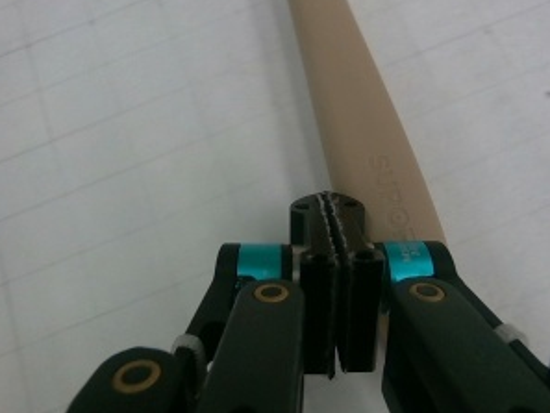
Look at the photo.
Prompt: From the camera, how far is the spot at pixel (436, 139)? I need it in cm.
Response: 11.9 cm

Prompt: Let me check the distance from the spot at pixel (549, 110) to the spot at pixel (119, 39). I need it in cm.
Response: 13.9 cm

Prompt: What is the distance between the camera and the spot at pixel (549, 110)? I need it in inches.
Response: 4.6 in

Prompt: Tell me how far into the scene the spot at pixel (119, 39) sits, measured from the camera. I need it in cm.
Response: 13.8 cm

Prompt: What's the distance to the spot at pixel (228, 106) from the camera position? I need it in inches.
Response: 5.0 in

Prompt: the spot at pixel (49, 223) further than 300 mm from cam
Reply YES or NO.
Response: NO

